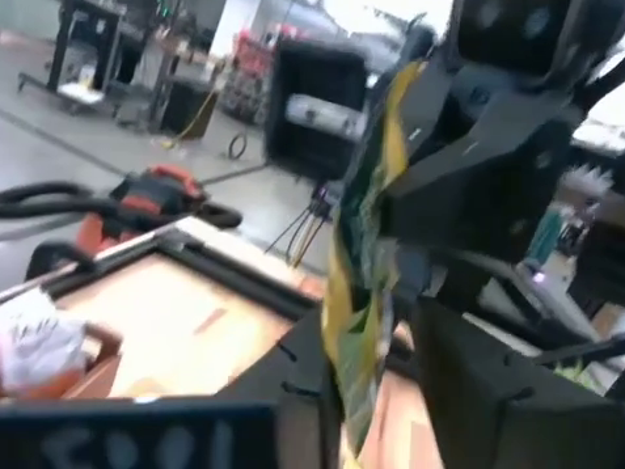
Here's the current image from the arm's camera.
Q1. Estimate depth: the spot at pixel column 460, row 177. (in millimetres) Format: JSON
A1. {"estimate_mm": 120}

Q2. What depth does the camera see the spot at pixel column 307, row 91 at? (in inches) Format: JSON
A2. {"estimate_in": 7.6}

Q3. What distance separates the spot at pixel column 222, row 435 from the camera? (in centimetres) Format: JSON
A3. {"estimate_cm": 3.7}

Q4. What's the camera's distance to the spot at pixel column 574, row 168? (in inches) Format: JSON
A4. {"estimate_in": 5.9}

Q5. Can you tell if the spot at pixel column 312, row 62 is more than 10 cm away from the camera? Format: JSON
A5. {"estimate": true}

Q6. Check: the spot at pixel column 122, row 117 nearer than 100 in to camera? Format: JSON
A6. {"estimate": false}

